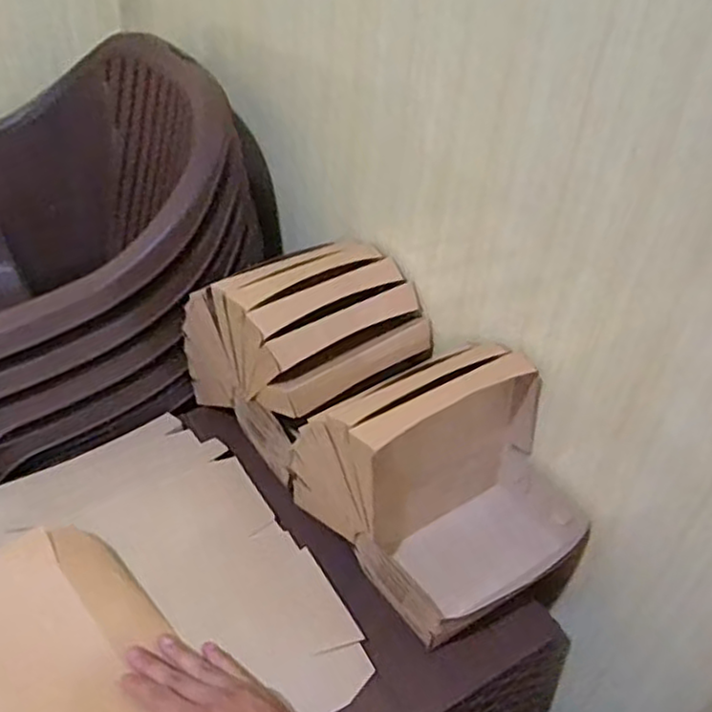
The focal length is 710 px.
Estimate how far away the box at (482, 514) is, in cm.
62.5
